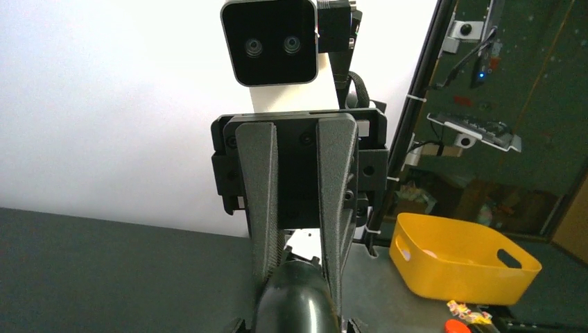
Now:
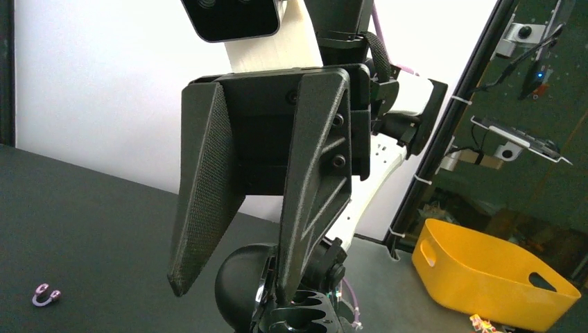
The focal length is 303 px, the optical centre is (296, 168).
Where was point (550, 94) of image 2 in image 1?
[502, 67]
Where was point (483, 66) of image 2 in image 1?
[432, 64]
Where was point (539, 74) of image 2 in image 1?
[481, 73]
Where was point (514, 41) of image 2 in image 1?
[457, 38]
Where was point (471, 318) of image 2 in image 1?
[448, 304]
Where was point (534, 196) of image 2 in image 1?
[499, 164]
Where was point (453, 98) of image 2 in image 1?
[408, 97]
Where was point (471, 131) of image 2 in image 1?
[430, 124]
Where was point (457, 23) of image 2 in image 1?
[404, 26]
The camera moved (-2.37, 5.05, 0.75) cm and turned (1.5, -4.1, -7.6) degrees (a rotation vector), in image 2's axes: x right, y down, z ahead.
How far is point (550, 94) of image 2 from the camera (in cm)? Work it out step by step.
Match in image 1: (502, 67)
Lens distortion: small
With the camera's turn undone = (502, 67) rotated by (-1.5, 4.1, 7.6) degrees = (546, 101)
Disparity in y = 101 - 94 = 7 px, too small to triangulate
Depth by eye ≈ 224.2 cm
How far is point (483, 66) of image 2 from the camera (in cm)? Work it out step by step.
Match in image 1: (432, 64)
Lens distortion: small
With the camera's turn undone = (432, 64) rotated by (-1.5, 4.1, 7.6) degrees = (470, 90)
Disparity in y = 90 - 66 = 24 px
Pixels from centre = 90 - 168 = -78 px
Depth = (focal length × move down - pixels from centre × move ahead) / disparity = (303 × 5.05 - (-78) × 0.75) / 24 = (1530.15 - (-58.5)) / 24 = 1588.65 / 24 = 66.2 cm
